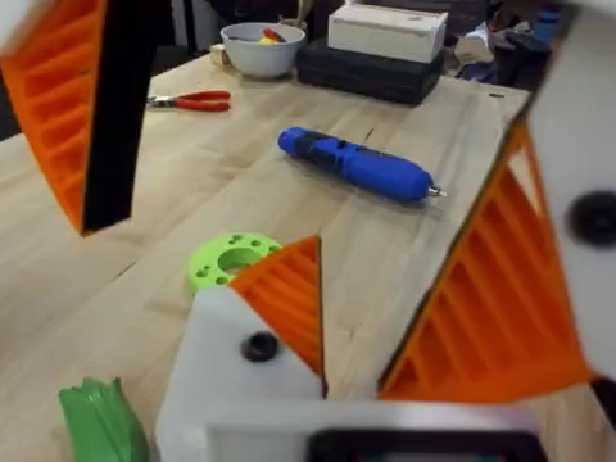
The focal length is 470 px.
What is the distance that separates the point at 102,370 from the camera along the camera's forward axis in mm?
339

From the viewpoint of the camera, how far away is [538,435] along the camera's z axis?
110 millimetres

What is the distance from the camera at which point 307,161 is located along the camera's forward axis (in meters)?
0.60

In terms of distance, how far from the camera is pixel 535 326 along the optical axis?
114 millimetres

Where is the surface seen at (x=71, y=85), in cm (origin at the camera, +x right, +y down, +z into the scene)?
(-7.6, -4.7, 15.3)

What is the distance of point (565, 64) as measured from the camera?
0.08m

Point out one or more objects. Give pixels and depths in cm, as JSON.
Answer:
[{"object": "white bowl", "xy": [263, 48], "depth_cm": 80.2}, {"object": "wooden desk", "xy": [26, 220], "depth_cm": 48.3}]

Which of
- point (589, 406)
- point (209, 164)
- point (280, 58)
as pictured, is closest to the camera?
point (589, 406)

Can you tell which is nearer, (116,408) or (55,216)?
(116,408)

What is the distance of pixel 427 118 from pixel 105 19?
67.3 centimetres

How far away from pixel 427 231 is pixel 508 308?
1.263 ft

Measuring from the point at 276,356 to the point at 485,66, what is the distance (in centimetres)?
134.8

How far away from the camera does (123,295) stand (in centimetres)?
40.0

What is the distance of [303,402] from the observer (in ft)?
0.33

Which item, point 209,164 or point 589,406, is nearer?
point 589,406

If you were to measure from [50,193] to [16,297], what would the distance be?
16.8 centimetres

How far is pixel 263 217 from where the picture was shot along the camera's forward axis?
0.50 meters

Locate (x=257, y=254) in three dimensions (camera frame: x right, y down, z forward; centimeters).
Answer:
(-4.6, 2.1, 42.2)
